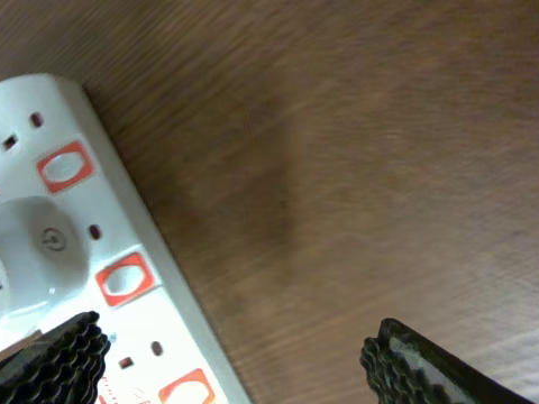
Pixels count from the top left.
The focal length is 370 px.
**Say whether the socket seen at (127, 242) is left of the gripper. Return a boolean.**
True

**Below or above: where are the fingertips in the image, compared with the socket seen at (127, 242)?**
The fingertips appear below the socket seen at (127, 242) in the image.

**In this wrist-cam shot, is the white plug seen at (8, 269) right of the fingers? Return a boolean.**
False

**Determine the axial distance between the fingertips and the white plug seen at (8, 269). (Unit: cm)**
3 centimeters.

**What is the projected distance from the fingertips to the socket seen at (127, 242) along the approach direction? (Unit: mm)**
I'd say 59 millimeters.

